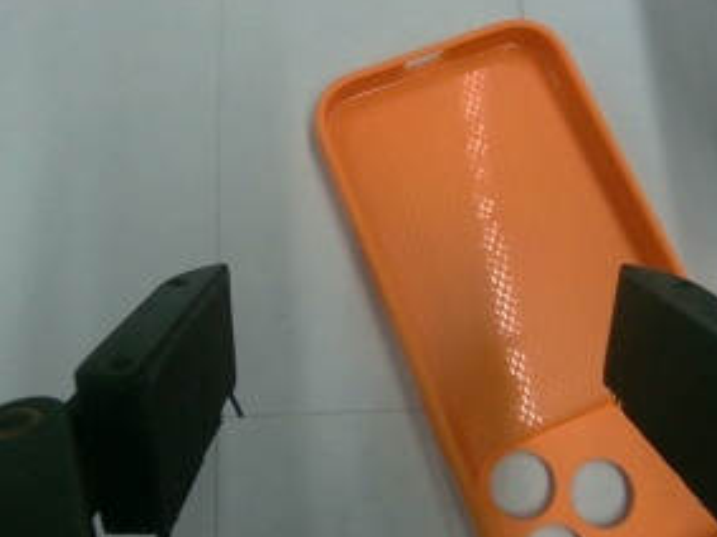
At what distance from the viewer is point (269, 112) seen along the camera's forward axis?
164mm

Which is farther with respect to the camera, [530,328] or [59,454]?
[530,328]

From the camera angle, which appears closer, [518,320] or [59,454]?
[59,454]

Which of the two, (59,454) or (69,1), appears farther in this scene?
(69,1)

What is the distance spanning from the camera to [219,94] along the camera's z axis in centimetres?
16.4

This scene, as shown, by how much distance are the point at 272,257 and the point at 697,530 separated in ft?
0.438

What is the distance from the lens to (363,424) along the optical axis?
146mm

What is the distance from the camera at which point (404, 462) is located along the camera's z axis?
0.144 m

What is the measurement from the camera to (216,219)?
0.157 meters

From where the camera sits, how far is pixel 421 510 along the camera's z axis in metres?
0.142

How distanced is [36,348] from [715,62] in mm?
214

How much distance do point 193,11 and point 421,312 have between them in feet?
0.377

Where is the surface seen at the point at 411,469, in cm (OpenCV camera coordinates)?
(1.4, 5.3, 14.4)

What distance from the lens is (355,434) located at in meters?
0.146

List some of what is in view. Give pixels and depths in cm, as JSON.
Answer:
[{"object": "phone case", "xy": [495, 262], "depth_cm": 15.3}]

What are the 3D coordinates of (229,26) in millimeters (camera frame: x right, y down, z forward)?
(-39, -74, 169)

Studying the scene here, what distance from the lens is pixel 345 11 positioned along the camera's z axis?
6.69 inches

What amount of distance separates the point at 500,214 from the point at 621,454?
72mm
